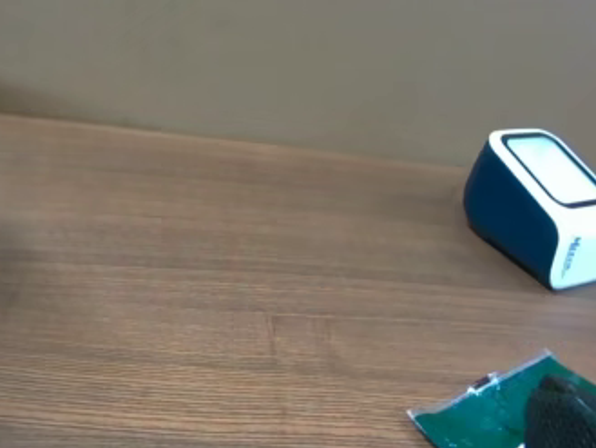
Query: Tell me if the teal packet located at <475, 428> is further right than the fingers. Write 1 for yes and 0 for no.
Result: 1
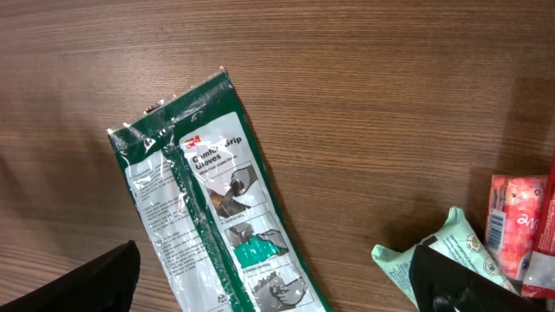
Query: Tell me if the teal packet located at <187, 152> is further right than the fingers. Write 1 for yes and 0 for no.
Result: 0
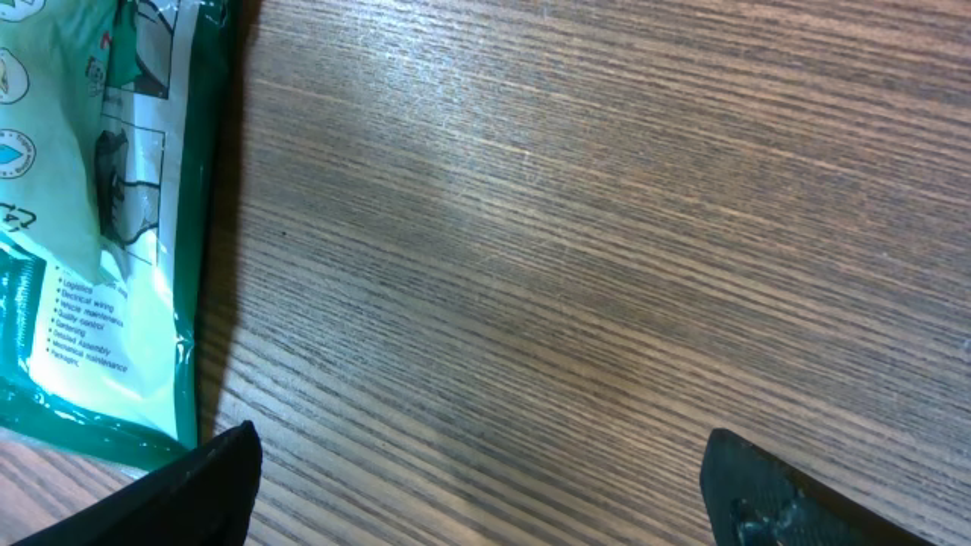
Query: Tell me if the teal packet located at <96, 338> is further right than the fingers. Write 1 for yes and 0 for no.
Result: 0
